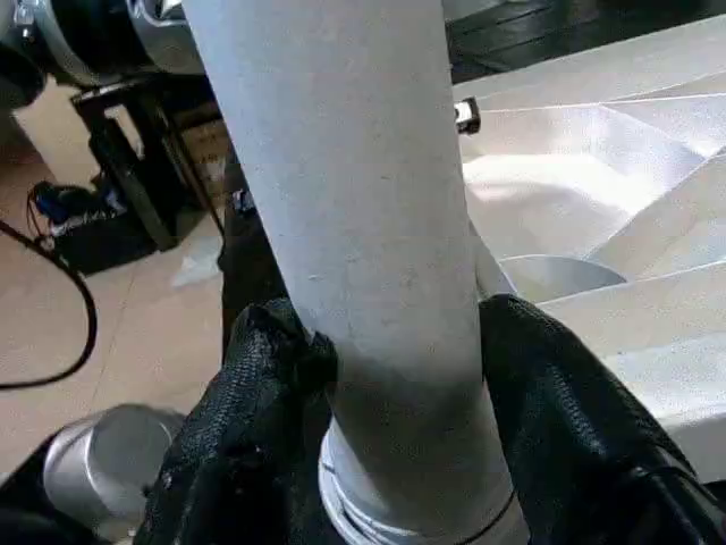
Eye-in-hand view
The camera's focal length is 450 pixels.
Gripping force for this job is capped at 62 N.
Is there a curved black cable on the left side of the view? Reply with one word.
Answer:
Yes
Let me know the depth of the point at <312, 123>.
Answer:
5.5 cm from the camera.
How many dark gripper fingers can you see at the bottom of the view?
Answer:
There are two gripper fingers.
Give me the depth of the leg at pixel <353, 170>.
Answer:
Roughly 5.7 cm from the viewpoint.
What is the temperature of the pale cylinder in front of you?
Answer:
Can't tell from a photo.
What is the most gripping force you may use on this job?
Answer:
62 N
